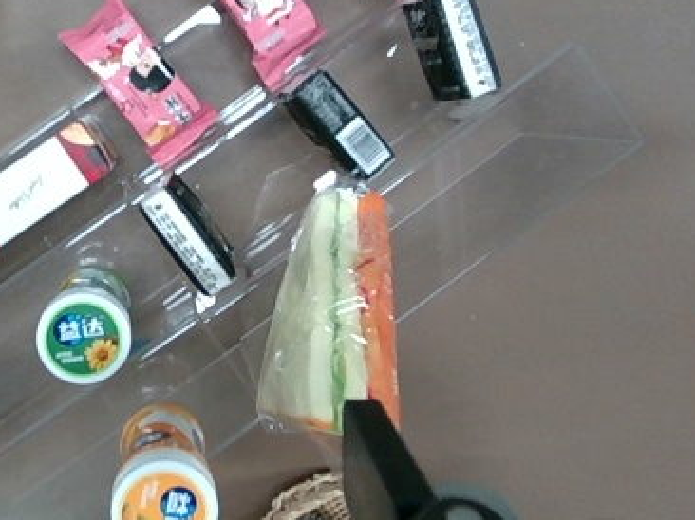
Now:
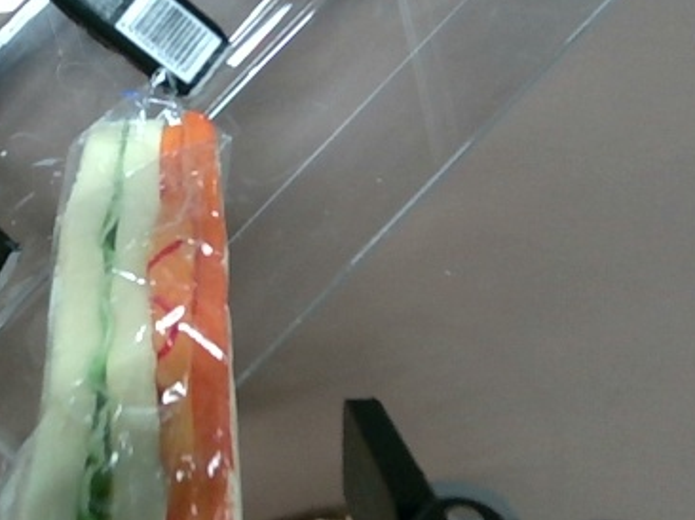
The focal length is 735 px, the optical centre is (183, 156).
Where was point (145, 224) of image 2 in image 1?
[353, 248]
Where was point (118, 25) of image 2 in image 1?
[337, 137]
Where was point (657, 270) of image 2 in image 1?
[610, 339]
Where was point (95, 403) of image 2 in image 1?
[335, 327]
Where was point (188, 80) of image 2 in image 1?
[369, 173]
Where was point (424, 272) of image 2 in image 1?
[456, 313]
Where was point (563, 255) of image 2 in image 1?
[549, 318]
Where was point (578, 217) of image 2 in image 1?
[563, 294]
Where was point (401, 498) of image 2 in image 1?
on the gripper
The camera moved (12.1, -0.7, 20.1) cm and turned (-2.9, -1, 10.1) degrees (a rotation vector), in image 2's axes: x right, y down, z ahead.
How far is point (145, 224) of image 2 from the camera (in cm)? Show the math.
Match in image 1: (353, 248)
Lens distortion: small
Without the rotation = (353, 248) rotated by (2.9, 1, -10.1) degrees = (376, 179)
Parallax in x = 376 − 145 = 231 px
Pixels from centre = 376 − 183 = 193 px
Depth = (focal length × move right − pixels from centre × move ahead) / parallax = (735 × 12.1 − 193 × 20.1) / 231 = (8893.5 − 3879.3) / 231 = 5014.2 / 231 = 21.7 cm
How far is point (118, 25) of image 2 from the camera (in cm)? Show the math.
Match in image 1: (337, 137)
Lens distortion: small
Without the rotation = (337, 137) rotated by (2.9, 1, -10.1) degrees = (342, 72)
Parallax in x = 342 − 118 = 224 px
Pixels from centre = 342 − 183 = 159 px
Depth = (focal length × move right − pixels from centre × move ahead) / parallax = (735 × 12.1 − 159 × 20.1) / 224 = (8893.5 − 3195.9) / 224 = 5697.6 / 224 = 25.4 cm
